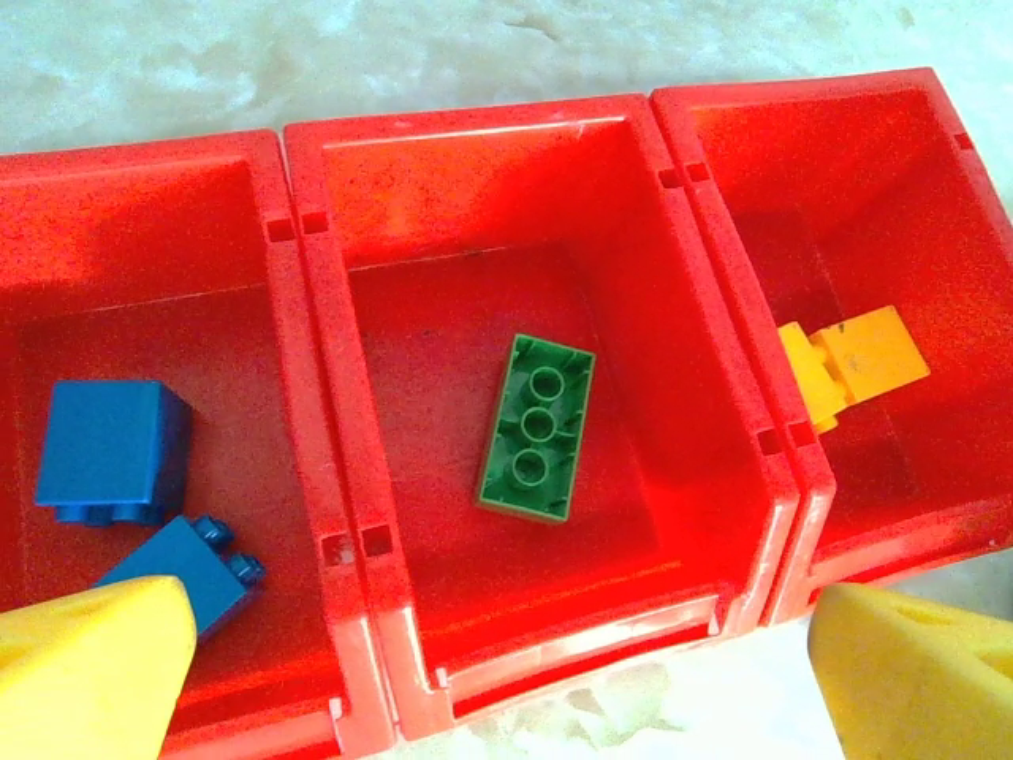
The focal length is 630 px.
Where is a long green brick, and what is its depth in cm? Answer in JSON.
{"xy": [532, 458], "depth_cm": 22.5}
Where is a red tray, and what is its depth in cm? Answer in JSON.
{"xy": [842, 189], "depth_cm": 26.8}
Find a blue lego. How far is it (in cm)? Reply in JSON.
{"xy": [117, 436], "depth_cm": 19.1}
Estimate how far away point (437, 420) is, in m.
0.241
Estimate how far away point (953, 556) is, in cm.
22.6
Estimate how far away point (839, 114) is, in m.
0.231
